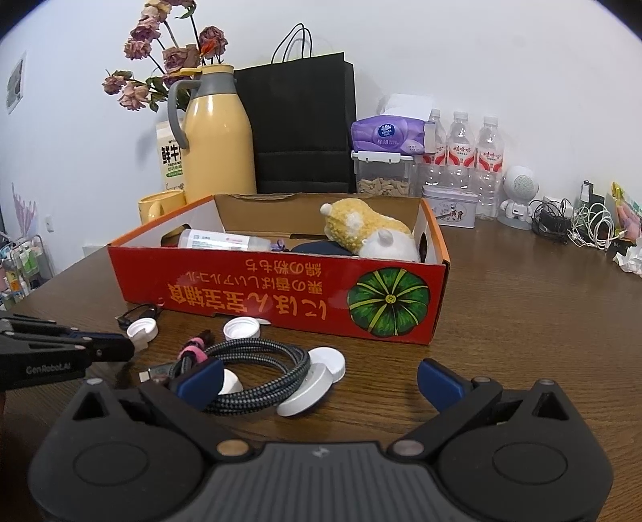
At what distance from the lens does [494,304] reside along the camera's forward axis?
27.2 cm

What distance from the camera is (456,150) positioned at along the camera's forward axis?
508mm

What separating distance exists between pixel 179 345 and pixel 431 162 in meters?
0.55

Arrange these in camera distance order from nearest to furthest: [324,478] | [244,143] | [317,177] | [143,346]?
[324,478], [143,346], [244,143], [317,177]

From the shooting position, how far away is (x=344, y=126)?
19.23 inches

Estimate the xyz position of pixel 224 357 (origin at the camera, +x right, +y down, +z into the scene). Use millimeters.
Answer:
(-71, 49, 205)

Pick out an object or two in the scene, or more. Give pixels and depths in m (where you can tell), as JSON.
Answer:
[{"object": "white disc", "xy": [307, 392], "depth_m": 0.158}, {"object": "coiled braided cable", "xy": [257, 374]}]

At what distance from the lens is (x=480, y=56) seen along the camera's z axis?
1.380 feet

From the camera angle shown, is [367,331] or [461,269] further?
[461,269]

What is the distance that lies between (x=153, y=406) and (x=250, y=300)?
171 mm

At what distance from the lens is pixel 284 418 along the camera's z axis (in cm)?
16.8

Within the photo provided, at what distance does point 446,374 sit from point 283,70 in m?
0.60

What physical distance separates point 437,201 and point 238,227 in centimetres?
34.7

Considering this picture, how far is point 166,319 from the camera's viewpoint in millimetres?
261

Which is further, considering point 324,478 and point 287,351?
point 287,351

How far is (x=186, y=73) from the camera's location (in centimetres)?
37.3

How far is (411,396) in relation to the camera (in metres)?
0.18

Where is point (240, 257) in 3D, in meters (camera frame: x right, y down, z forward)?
(-0.061, -0.024, 0.217)
